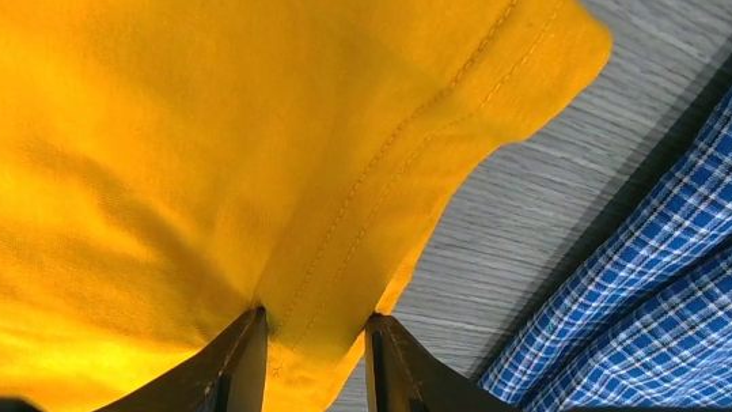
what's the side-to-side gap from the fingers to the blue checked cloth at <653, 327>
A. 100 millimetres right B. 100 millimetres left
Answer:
A
